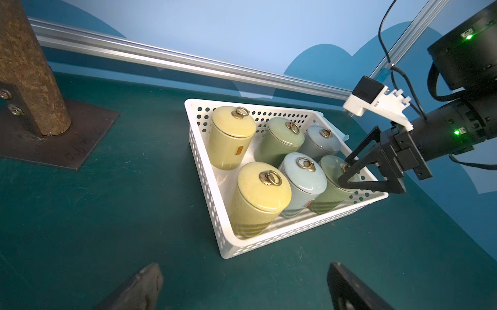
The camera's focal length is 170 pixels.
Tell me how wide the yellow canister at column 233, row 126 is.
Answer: About 7.2 centimetres
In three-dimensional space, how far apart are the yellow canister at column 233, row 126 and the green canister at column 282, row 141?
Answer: About 9.4 centimetres
